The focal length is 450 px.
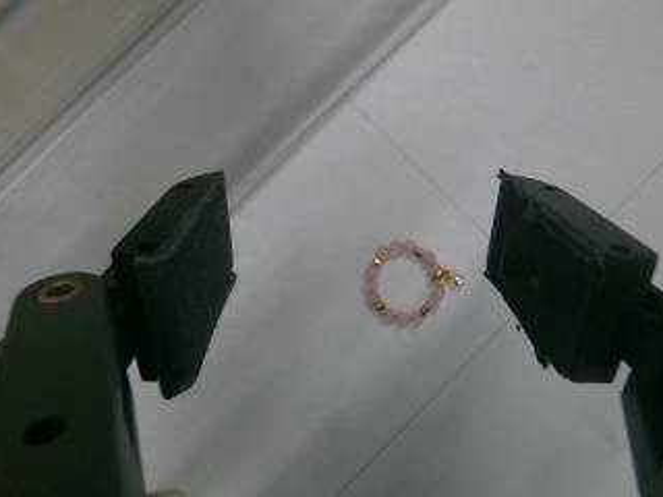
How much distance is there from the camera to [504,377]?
144 mm

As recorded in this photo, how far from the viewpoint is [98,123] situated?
158 mm

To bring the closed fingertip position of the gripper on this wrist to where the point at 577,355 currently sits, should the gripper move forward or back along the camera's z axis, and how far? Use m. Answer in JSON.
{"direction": "back", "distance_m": 0.025}

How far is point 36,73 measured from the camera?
15.7 cm

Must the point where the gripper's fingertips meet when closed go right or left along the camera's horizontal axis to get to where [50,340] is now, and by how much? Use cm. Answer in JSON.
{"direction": "left", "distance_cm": 4.6}

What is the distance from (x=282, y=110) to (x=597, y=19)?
4.56 inches

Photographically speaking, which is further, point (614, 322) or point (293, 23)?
point (293, 23)

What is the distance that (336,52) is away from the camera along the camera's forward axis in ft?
0.521

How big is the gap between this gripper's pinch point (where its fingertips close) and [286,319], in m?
0.052

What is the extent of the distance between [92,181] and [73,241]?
0.022m

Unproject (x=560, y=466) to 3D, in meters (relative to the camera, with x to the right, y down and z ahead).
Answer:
(0.072, 0.069, 0.140)

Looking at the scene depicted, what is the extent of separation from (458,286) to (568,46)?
0.094m

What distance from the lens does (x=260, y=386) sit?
0.476ft

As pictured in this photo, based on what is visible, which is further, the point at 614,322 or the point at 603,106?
the point at 603,106

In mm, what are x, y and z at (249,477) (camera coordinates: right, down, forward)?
(-26, 73, 142)

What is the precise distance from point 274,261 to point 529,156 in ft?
0.307

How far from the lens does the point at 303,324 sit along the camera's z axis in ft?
0.483

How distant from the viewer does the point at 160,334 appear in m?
0.081

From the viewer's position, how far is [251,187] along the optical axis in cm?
15.4

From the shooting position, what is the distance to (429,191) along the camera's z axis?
152 millimetres

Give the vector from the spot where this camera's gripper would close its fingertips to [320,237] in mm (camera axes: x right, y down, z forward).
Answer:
(-9, 1, 43)

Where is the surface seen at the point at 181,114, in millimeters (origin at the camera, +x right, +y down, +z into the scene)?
(-53, -47, 158)

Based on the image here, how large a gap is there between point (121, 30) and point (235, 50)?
42 mm

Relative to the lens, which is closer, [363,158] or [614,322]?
[614,322]

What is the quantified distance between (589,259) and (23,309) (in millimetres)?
95
